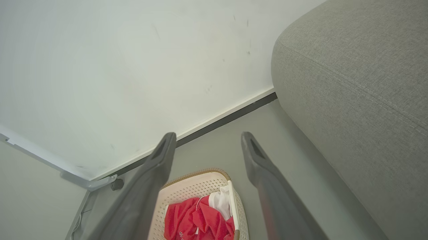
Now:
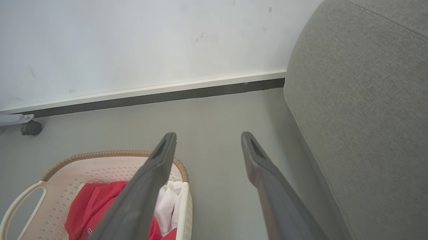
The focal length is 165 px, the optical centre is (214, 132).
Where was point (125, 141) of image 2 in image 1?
[182, 173]
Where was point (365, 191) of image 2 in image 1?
[332, 150]
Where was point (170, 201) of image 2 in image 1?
[225, 200]
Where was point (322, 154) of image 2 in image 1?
[311, 136]
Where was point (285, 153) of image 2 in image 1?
[298, 145]
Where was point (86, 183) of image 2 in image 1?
[169, 204]
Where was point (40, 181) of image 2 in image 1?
hidden
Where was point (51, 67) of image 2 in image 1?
[124, 139]
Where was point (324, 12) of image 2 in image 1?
[275, 53]
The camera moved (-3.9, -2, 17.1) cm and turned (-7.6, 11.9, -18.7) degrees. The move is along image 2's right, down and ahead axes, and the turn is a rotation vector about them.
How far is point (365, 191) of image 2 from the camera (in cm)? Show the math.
In image 1: (332, 150)
Lens distortion: too large to triangulate
Depth ~ 19.2 cm
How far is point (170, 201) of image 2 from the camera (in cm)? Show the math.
In image 1: (225, 200)
Lens distortion: small
Without the rotation = (225, 200) rotated by (7.6, -11.9, 18.7) degrees = (173, 171)
Parallax in y = 171 - 201 = -30 px
Pixels from centre = 171 - 132 = 39 px
Depth = (focal length * move down - pixels from centre * move ahead) / parallax = (165 * (-2) - 39 * 17.1) / (-30) = (-330 - 666.9) / (-30) = -996.9 / (-30) = 33.2 cm
